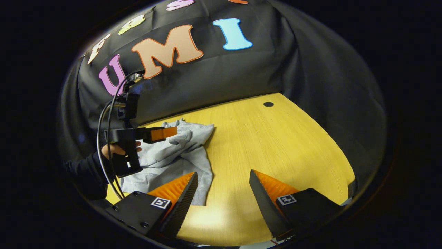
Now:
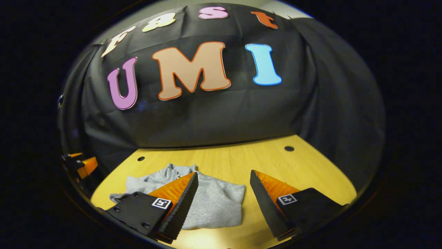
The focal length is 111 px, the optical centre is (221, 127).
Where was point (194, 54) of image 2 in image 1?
[166, 38]
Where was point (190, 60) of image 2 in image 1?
[164, 44]
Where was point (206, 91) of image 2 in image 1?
[182, 63]
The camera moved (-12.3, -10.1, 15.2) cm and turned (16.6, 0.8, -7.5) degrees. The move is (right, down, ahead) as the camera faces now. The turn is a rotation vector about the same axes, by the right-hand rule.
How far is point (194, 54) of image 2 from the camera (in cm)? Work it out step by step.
In image 1: (166, 38)
Lens distortion: too large to triangulate
Depth by eye ≈ 36.6 cm
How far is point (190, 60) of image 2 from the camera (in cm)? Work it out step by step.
In image 1: (164, 44)
Lens distortion: too large to triangulate
Depth by eye ≈ 37.5 cm
